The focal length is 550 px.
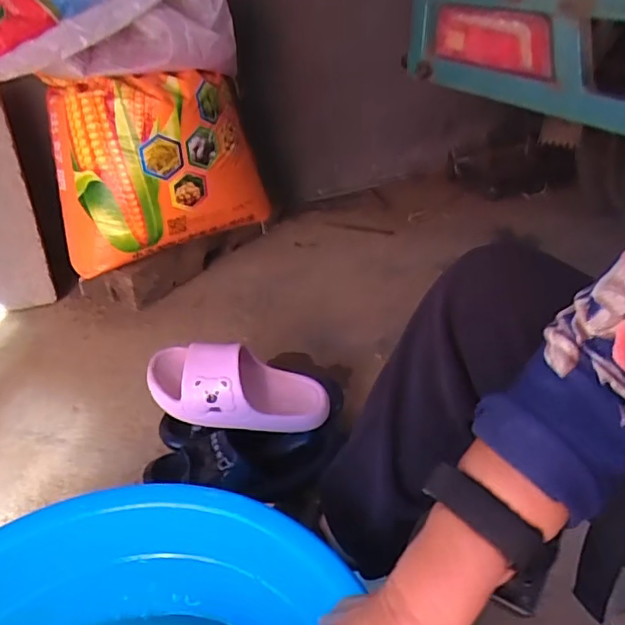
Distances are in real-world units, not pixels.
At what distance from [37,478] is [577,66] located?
94.3 cm

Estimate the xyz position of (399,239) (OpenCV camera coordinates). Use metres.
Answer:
(0.215, -0.179, 1.349)

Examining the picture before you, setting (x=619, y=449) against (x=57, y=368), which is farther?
(x=57, y=368)

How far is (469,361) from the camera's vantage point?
1.594 feet

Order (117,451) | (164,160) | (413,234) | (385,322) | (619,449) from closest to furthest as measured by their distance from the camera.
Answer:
1. (619,449)
2. (117,451)
3. (164,160)
4. (385,322)
5. (413,234)

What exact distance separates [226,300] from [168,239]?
17.1 centimetres

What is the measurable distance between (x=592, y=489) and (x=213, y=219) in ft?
2.99

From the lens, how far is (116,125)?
91.7cm

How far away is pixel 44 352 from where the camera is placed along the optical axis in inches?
39.43

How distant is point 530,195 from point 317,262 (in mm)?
724

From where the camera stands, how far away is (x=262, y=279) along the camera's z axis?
1.16 metres

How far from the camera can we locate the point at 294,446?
74.2 centimetres

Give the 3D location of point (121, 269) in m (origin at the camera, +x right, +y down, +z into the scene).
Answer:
(-0.368, -0.084, 1.052)

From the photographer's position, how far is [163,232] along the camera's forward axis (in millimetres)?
1046

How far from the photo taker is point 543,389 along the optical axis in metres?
0.32

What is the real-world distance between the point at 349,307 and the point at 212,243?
342mm

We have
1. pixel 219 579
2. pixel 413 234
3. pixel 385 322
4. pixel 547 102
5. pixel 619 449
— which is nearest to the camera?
pixel 619 449

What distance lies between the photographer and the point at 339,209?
1.48 meters

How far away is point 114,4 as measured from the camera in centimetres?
86.3

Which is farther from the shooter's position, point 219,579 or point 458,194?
point 458,194

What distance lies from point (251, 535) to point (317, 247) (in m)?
0.84

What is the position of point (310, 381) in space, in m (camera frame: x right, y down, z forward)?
(-0.003, 0.099, 0.775)

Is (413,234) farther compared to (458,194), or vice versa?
(458,194)
